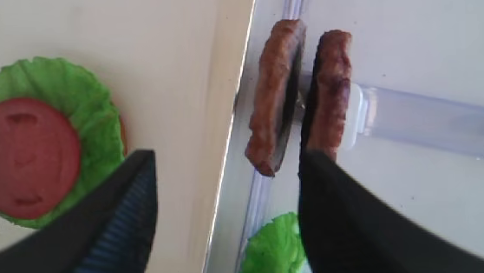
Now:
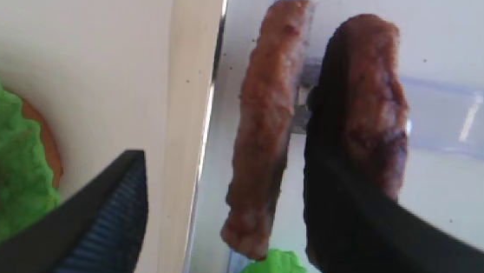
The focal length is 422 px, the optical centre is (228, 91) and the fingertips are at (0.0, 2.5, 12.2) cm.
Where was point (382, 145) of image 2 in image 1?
[335, 82]
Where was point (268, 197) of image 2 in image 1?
[274, 121]
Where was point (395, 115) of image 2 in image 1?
[343, 69]
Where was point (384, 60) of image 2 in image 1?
[340, 46]
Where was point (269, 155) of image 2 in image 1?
[275, 91]
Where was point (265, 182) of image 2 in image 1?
[273, 108]
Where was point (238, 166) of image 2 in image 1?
[257, 102]
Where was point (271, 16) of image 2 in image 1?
[277, 25]
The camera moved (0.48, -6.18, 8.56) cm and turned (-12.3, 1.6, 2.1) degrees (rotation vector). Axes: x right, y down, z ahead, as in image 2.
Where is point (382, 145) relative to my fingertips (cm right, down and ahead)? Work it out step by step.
Same point in image 1: (335, 82)
Lens distortion: small
Without the rotation = (335, 82) rotated by (12.3, -1.6, -2.1) degrees = (323, -14)
Parallax in y = -14 − 145 = -159 px
Pixels from centre = -14 − 91 = -105 px
Depth = (focal length × move down − pixels from centre × move ahead) / parallax = (422 × (-6.18) − (-105) × 8.56) / (-159) = (-2607.96 − (-898.8)) / (-159) = -1709.16 / (-159) = 10.7 cm
Right of the camera = (x − centre x) × depth / focal length = (382 − 228) × 10.7 / 422 = 3.9 cm
Down from the camera = (y − centre y) × depth / focal length = (145 − 91) × 10.7 / 422 = 1.4 cm
Offset = (right, down, depth) − fingertips = (3.9, 1.4, 10.7) − (0.0, 2.5, 12.2) = (3.9, -1.1, -1.5) cm
Between the fingers? maybe
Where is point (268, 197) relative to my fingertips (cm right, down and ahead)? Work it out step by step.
Same point in image 1: (274, 121)
Lens distortion: small
Without the rotation = (274, 121) rotated by (12.3, -1.6, -2.1) degrees = (262, 28)
Parallax in y = 28 − 197 = -169 px
Pixels from centre = 28 − 91 = -63 px
Depth = (focal length × move down − pixels from centre × move ahead) / parallax = (422 × (-6.18) − (-63) × 8.56) / (-169) = (-2607.96 − (-539.28)) / (-169) = -2068.68 / (-169) = 12.2 cm
Right of the camera = (x − centre x) × depth / focal length = (268 − 228) × 12.2 / 422 = 1.2 cm
Down from the camera = (y − centre y) × depth / focal length = (197 − 91) × 12.2 / 422 = 3.1 cm
Offset = (right, down, depth) − fingertips = (1.2, 3.1, 12.2) − (0.0, 2.5, 12.2) = (1.2, 0.6, 0.0) cm
Between the fingers? yes
